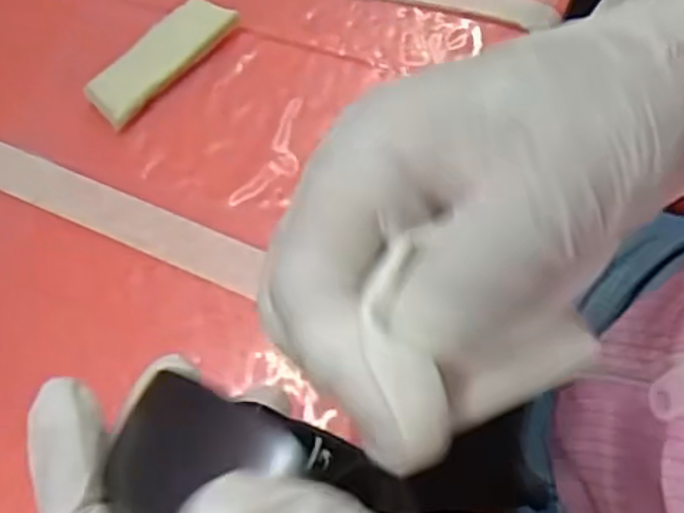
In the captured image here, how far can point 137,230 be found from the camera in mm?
309

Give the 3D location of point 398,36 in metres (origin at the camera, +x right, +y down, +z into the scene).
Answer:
(0.024, -0.096, 0.347)

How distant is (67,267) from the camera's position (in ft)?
0.995

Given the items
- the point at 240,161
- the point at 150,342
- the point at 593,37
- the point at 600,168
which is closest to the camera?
the point at 600,168

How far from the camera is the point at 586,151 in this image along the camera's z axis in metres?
0.152

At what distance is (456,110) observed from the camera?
0.548ft

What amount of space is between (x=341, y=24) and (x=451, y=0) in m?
0.049

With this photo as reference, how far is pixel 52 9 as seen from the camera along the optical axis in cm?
36.2

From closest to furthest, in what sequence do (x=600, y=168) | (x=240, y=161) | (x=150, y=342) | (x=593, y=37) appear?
(x=600, y=168), (x=593, y=37), (x=150, y=342), (x=240, y=161)

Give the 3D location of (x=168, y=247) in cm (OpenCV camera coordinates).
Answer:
(-6.6, -0.4, 30.6)

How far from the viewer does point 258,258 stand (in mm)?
303

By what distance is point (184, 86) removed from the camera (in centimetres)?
33.7

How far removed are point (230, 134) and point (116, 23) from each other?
8.3 centimetres

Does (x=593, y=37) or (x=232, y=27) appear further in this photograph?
(x=232, y=27)

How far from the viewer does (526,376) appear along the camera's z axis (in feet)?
0.554

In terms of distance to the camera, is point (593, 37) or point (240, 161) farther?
point (240, 161)

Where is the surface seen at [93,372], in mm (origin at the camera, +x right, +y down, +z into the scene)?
(-88, 41, 286)

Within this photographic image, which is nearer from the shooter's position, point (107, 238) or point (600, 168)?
point (600, 168)

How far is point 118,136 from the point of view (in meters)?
0.330

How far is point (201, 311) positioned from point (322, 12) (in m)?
0.149

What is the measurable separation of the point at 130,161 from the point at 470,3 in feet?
0.531

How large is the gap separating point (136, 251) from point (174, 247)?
0.015m

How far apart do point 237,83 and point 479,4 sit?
0.366ft
